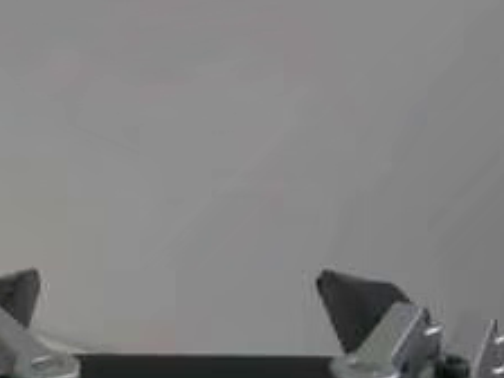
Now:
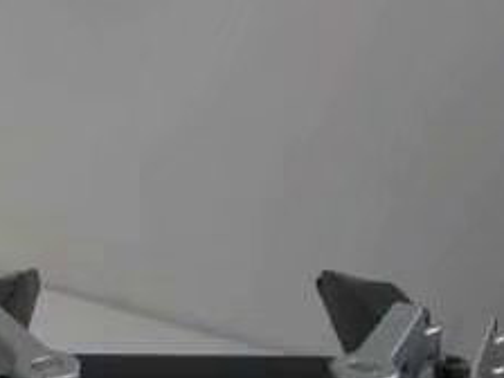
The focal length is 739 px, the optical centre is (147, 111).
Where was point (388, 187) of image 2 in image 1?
[445, 260]
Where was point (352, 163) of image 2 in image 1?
[409, 235]
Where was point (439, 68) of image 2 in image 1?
[498, 142]
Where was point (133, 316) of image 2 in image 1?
out of view
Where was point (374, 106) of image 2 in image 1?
[431, 180]
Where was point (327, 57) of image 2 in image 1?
[384, 130]
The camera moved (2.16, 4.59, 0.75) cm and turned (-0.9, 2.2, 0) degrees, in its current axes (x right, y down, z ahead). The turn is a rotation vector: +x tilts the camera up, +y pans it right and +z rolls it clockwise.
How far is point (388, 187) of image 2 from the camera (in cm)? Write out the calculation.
Match in image 1: (445, 260)
Lens distortion: small
Without the rotation = (445, 260) rotated by (0.9, -2.2, 0) degrees = (412, 246)
Parallax in y = 246 - 187 = 59 px
Pixels from centre = 246 - 111 = 135 px
Depth = (focal length * move down - pixels from centre * move ahead) / parallax = (739 * 4.59 - 135 * 0.75) / 59 = (3392.01 - 101.25) / 59 = 3290.76 / 59 = 55.8 cm
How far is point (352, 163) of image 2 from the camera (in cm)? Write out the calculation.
Match in image 1: (409, 235)
Lens distortion: small
Without the rotation = (409, 235) rotated by (0.9, -2.2, 0) degrees = (377, 222)
Parallax in y = 222 - 163 = 59 px
Pixels from centre = 222 - 111 = 111 px
Depth = (focal length * move down - pixels from centre * move ahead) / parallax = (739 * 4.59 - 111 * 0.75) / 59 = (3392.01 - 83.25) / 59 = 3308.76 / 59 = 56.1 cm
